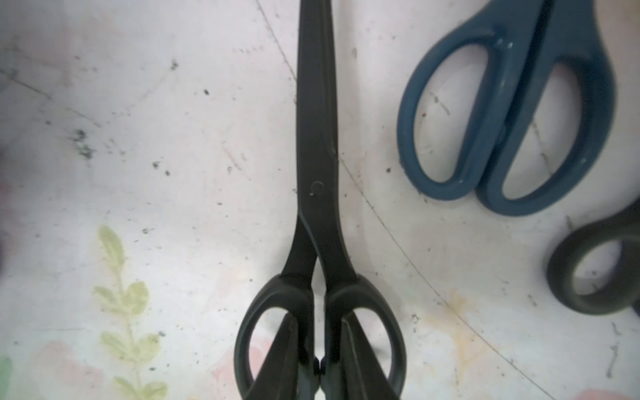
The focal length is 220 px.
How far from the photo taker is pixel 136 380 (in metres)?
0.14

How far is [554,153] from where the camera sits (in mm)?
85

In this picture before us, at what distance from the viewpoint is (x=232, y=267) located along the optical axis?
11.5 centimetres

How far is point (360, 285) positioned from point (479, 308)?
60 mm

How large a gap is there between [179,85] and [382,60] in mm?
84

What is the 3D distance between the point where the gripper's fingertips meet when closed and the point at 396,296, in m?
0.04

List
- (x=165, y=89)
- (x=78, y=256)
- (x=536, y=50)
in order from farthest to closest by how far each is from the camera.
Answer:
(x=78, y=256) → (x=165, y=89) → (x=536, y=50)

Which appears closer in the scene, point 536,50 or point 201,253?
point 536,50

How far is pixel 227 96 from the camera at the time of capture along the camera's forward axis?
0.311 feet

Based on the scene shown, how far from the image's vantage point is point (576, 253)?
8.5 centimetres

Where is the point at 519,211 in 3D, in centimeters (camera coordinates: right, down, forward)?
(7.5, 0.6, 8.3)

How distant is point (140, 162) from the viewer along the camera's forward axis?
108 millimetres

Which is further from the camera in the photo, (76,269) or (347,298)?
(76,269)

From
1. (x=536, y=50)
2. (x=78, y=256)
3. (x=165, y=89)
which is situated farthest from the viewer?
(x=78, y=256)

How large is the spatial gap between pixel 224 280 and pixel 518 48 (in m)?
0.15

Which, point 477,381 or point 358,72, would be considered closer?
point 358,72

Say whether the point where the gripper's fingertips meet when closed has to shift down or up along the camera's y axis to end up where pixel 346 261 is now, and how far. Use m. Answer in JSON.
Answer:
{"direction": "up", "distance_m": 0.025}

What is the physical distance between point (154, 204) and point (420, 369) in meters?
0.16

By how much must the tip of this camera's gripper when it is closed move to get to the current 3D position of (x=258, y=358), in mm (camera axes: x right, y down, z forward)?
(-34, 36, 33)

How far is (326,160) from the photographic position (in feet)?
0.27

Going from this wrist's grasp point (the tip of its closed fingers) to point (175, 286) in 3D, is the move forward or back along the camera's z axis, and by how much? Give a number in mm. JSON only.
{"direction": "forward", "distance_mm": 28}

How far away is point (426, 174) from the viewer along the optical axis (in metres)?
0.09

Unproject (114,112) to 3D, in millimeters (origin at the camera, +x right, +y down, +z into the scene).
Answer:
(-94, -36, 103)

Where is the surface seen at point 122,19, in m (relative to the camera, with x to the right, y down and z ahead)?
(-0.081, -0.068, 0.093)

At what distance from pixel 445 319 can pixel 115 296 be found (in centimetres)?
18.0

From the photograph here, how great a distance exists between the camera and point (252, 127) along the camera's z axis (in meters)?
0.10

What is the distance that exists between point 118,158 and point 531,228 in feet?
0.62
